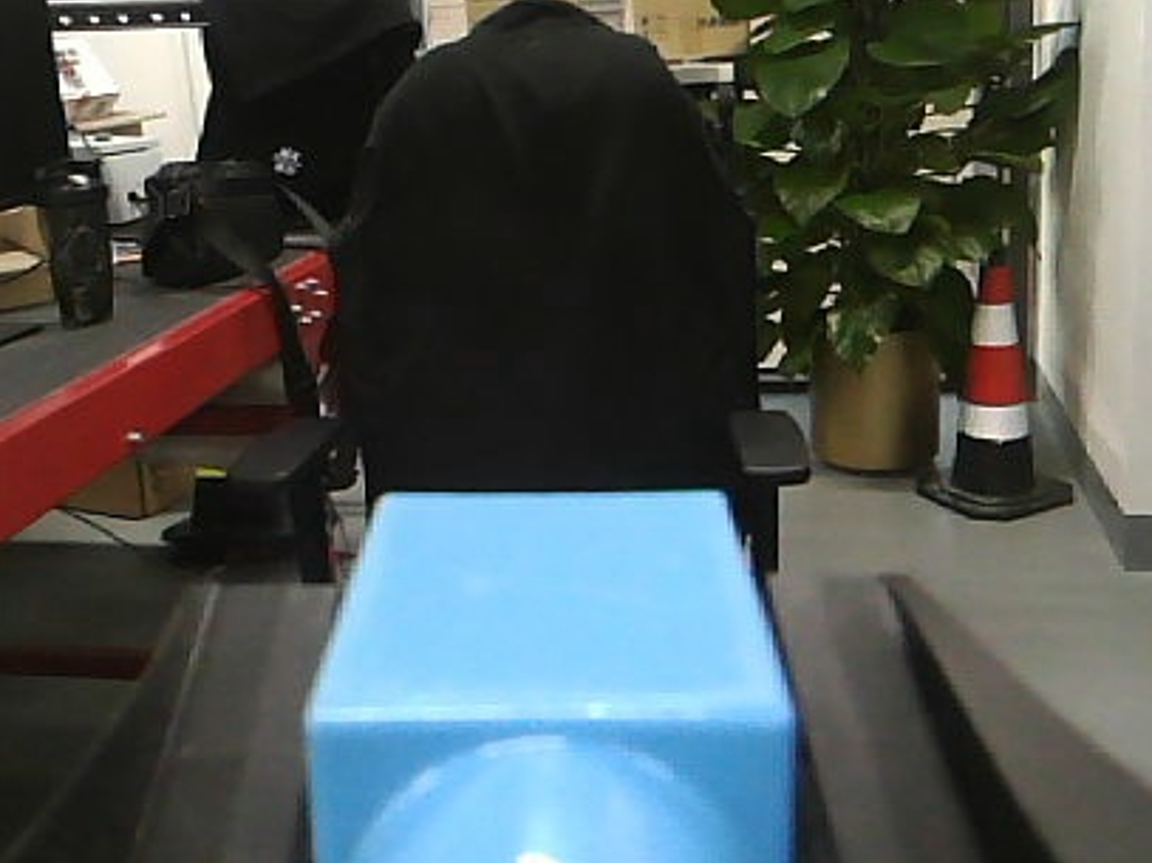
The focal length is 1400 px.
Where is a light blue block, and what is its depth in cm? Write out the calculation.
Location: (553, 660)
Edges: (307, 761), (799, 761)
Apparent span = 799 - 307 = 492 px
Physical span ≈ 2.9 cm
Distance = focal length * physical span / apparent span = 1400 * 2.9 / 492 = 8.3 cm
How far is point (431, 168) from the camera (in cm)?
175.2
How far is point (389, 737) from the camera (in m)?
0.08
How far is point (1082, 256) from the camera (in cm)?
271.3
